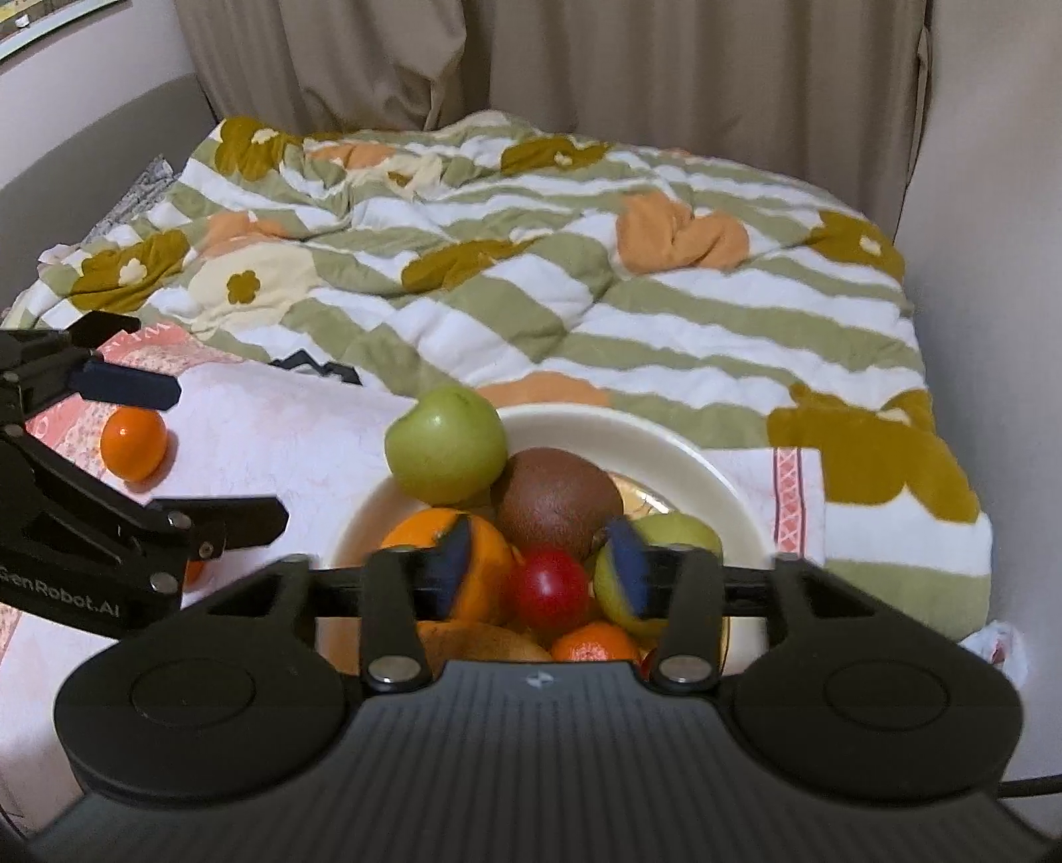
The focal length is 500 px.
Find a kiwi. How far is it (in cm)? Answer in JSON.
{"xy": [555, 498], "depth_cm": 20.5}
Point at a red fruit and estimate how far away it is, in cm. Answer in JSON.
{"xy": [547, 588], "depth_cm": 17.8}
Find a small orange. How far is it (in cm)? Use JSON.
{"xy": [595, 642], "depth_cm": 16.7}
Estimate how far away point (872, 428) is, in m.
0.370
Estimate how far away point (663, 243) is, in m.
0.694
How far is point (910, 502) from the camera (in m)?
0.310
